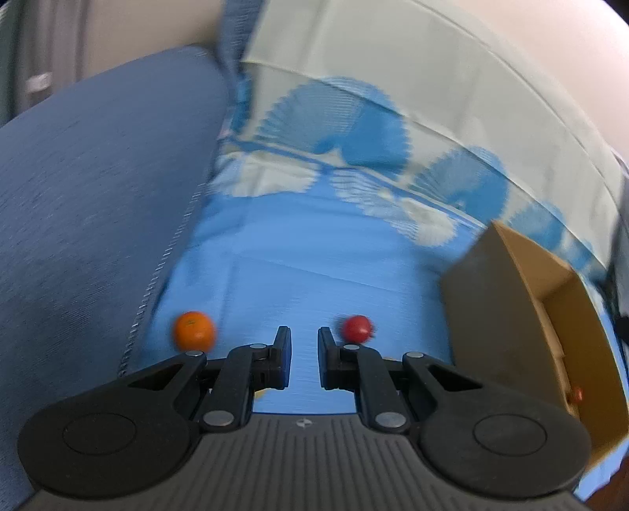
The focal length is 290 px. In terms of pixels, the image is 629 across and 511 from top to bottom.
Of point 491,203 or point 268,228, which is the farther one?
point 491,203

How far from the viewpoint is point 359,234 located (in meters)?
0.427

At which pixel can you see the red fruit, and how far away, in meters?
(356, 328), 0.294 meters

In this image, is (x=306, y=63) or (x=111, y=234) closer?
(x=111, y=234)

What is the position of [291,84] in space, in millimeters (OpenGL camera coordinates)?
(-25, 286, -406)

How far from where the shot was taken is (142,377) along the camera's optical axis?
0.241 feet

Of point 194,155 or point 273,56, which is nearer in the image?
point 194,155

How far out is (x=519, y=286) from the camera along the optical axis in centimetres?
26.5

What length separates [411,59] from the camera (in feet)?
1.283

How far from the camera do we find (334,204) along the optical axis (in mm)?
457

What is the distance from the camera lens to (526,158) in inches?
19.63

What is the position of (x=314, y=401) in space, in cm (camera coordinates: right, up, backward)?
(0.7, -12.8, -24.9)

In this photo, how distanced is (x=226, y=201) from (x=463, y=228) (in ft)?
1.538

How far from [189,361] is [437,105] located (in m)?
0.552

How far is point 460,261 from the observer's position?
0.385 metres

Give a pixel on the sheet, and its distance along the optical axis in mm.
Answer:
(275,244), 362 mm

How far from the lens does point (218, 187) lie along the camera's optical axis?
1.379ft

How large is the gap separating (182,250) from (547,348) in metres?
0.404

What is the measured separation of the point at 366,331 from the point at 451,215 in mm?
401
